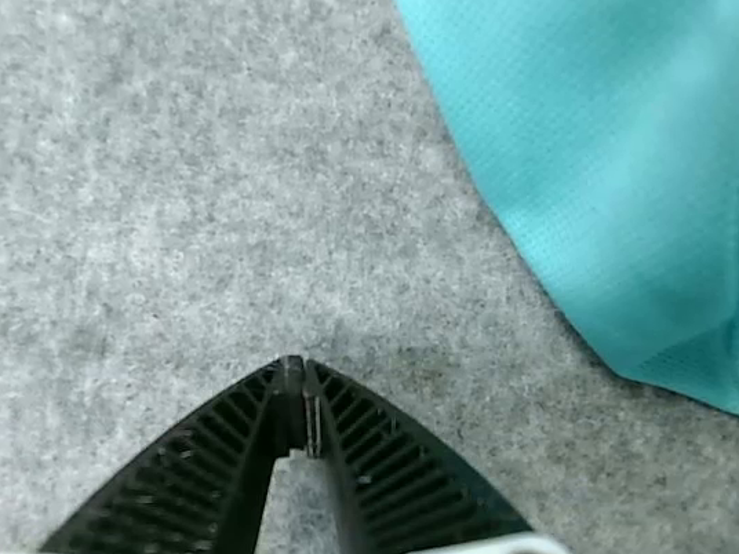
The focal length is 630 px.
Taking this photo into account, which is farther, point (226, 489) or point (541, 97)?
point (541, 97)

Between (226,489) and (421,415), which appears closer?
(226,489)

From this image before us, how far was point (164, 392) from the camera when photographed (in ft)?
0.43

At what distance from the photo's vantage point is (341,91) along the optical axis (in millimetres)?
133

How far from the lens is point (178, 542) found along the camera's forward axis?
7.8 centimetres

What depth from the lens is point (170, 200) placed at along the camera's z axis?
0.13 meters

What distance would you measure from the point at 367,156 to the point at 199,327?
0.167ft

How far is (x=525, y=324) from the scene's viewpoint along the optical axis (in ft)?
0.43

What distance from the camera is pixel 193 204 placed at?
13.3 centimetres

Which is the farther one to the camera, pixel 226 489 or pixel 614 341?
pixel 614 341

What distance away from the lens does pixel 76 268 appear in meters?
0.13

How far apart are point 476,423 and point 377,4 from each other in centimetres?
9.0

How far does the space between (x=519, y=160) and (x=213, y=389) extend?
0.08 m

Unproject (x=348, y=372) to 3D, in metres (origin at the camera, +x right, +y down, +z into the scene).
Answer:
(-0.004, 0.020, 0.130)

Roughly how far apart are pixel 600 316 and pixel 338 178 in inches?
2.28

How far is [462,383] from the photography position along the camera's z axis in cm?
12.9

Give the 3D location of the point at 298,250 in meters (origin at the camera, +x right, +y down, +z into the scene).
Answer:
(-0.015, -0.006, 0.131)

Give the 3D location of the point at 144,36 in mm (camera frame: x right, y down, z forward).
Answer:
(-50, -53, 136)

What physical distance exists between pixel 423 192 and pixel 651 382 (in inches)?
2.24

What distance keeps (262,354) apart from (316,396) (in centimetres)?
2.4

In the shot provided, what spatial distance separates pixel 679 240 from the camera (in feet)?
0.35
